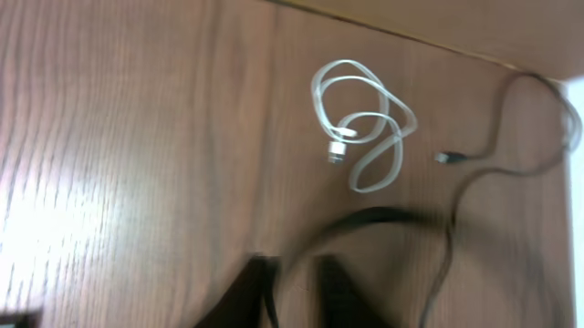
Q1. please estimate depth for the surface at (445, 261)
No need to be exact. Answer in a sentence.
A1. In camera coordinates, the surface at (445, 261) has a depth of 411 millimetres.

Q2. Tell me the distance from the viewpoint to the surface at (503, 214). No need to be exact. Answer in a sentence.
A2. Relative to the camera, the surface at (503, 214) sits at a depth of 456 millimetres.

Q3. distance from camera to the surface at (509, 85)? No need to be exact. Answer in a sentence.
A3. The estimated depth of the surface at (509, 85) from the camera is 483 millimetres.

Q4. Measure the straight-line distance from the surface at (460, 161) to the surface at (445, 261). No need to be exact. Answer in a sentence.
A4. The straight-line distance between the surface at (460, 161) and the surface at (445, 261) is 146 millimetres.

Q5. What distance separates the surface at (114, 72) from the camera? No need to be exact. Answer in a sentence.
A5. From the viewpoint of this photo, the surface at (114, 72) is 292 millimetres away.

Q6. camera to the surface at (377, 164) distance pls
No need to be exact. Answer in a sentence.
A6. From the viewpoint of this photo, the surface at (377, 164) is 385 millimetres away.

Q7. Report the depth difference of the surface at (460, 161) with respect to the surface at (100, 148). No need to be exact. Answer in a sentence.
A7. Along the optical axis, the surface at (460, 161) is offset behind the surface at (100, 148) by 150 millimetres.

